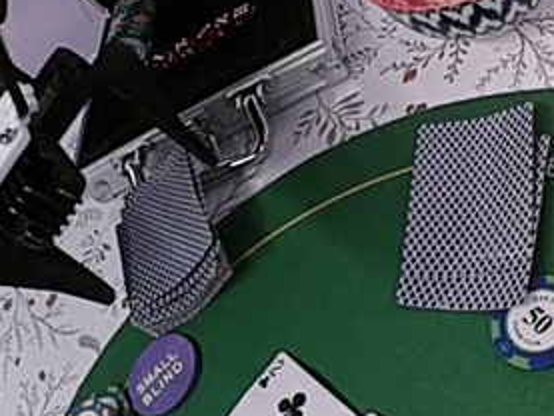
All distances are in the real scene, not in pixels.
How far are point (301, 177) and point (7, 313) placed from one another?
257 millimetres

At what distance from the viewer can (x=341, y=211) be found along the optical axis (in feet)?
1.135

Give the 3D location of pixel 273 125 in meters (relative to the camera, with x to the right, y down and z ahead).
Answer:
(-0.002, -0.051, 0.420)

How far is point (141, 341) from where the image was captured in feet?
1.224

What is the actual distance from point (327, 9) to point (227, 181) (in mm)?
123

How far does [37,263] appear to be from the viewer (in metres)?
0.329

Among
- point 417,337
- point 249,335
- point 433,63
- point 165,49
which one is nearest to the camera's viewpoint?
point 417,337

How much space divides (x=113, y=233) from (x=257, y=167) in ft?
0.383

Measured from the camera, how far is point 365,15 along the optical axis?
43.0 cm

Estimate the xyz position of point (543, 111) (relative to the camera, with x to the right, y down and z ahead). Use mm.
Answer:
(127, -48, 309)

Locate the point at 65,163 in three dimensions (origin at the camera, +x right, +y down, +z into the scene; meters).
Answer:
(-0.080, -0.018, 0.252)

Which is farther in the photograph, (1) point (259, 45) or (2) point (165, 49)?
(2) point (165, 49)

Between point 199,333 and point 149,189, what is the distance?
109 mm

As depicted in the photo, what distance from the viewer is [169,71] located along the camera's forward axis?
0.506 m

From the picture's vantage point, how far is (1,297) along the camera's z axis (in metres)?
0.498

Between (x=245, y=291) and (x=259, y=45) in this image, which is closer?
(x=245, y=291)

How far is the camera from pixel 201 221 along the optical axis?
0.361m

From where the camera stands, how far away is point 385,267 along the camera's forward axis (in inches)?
12.24

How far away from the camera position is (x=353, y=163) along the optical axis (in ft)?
1.181

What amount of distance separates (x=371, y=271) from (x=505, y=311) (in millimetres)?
72

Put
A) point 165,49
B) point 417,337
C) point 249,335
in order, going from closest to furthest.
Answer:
point 417,337
point 249,335
point 165,49

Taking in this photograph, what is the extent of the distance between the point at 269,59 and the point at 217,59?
89 mm
